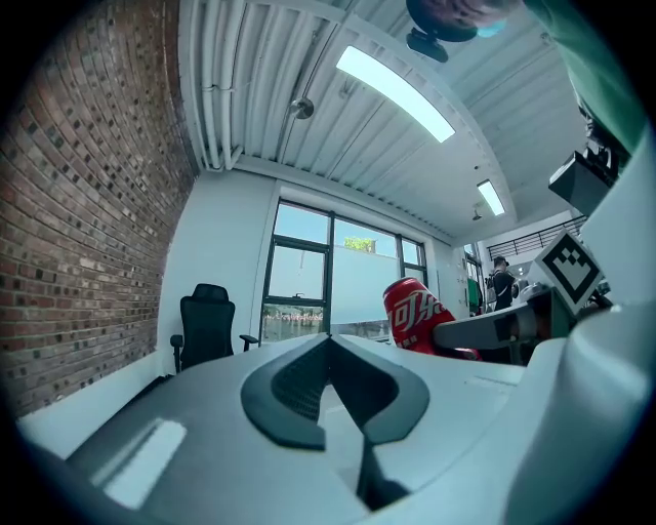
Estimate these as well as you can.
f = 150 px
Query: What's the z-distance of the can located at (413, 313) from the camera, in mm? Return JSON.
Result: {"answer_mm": 153}
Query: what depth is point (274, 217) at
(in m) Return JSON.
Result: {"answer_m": 1.881}
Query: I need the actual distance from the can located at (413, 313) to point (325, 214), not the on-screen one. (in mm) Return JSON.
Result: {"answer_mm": 2556}
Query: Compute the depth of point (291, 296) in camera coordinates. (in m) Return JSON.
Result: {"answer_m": 2.044}
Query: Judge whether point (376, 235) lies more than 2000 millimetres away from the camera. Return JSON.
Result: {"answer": true}
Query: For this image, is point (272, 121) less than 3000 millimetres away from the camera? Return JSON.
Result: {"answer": true}
